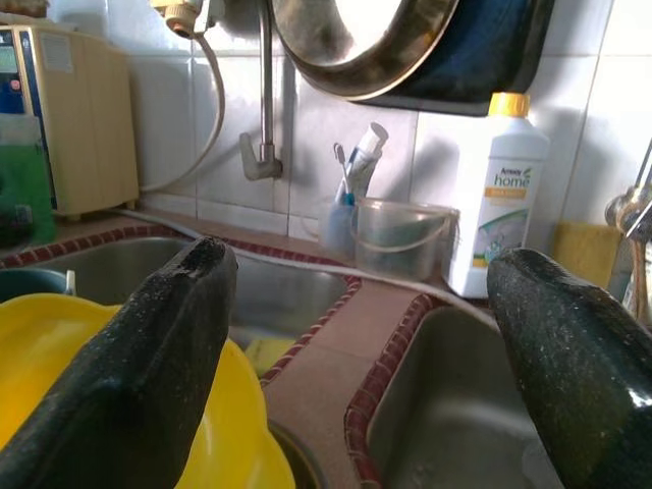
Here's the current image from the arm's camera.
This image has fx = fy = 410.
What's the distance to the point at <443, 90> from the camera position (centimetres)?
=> I'd estimate 49.1 centimetres.
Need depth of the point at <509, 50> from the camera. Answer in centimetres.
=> 44.8 centimetres.
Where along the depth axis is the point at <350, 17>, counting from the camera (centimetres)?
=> Approximately 47.2 centimetres.
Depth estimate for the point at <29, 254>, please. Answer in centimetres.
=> Approximately 53.8 centimetres.
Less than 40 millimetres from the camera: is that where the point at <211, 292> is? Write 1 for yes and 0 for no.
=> 0
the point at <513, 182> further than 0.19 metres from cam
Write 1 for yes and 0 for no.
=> 1
